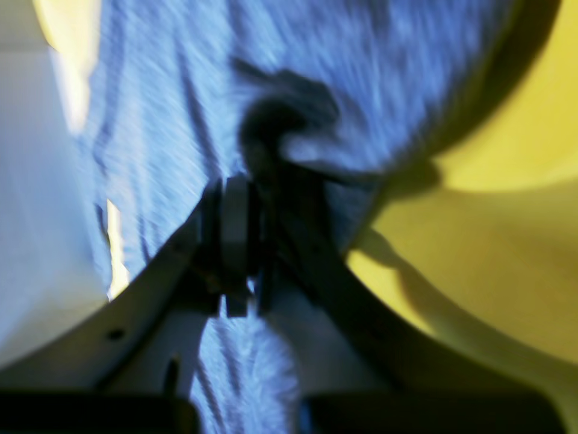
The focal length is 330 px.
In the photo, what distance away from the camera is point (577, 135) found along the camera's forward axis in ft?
0.267

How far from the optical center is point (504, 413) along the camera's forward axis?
0.040 m

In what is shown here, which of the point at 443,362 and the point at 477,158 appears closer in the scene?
the point at 443,362

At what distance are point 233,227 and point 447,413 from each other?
0.064 m

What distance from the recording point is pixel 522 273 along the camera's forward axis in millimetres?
98

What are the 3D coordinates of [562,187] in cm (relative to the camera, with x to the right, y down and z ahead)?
(6.7, -0.7, 8.6)

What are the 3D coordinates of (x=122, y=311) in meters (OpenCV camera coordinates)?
(-0.033, 0.019, 0.062)

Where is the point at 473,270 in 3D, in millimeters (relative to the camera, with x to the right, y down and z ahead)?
(57, 17, 107)

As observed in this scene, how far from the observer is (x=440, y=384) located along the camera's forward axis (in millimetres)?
51

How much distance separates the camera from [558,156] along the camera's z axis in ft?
0.279

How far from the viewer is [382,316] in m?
0.066

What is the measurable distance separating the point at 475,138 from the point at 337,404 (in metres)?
0.085

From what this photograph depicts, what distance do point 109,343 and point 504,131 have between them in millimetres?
104

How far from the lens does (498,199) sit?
9.7cm

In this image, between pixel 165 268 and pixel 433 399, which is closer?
pixel 433 399

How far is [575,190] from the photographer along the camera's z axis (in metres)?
0.085

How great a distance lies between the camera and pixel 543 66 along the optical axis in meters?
0.081

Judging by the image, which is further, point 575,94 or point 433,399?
point 575,94
